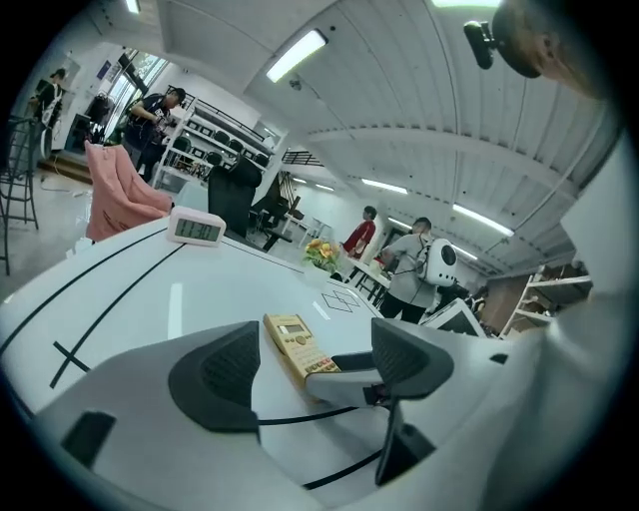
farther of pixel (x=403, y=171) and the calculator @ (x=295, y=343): Pixel (x=403, y=171).
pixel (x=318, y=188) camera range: 5.05 metres.
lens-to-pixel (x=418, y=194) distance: 3.30 metres.
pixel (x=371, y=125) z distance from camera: 2.05 metres.
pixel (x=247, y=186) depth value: 0.97 metres.
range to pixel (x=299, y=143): 3.32 metres.
